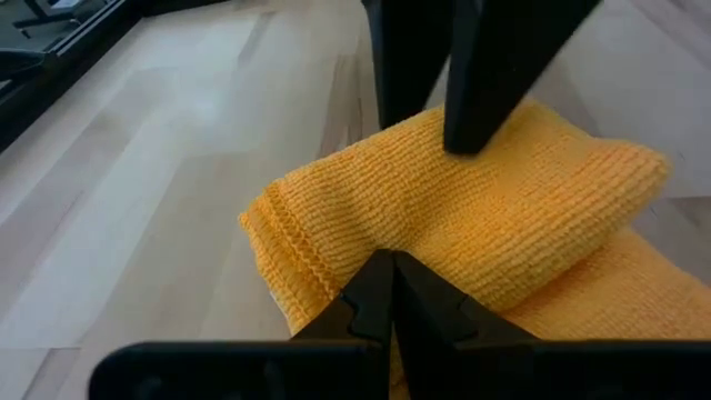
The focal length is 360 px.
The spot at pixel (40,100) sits 26.1 cm from the camera.
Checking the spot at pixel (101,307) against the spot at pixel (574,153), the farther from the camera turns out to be the spot at pixel (101,307).
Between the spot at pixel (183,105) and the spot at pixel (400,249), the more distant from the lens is the spot at pixel (183,105).
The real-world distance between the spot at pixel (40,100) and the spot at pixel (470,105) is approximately 31.4 cm.
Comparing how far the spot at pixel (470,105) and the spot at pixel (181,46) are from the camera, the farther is the spot at pixel (181,46).
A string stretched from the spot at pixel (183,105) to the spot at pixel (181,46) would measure 9.4 cm.
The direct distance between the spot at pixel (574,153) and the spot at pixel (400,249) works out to 5.7 cm.
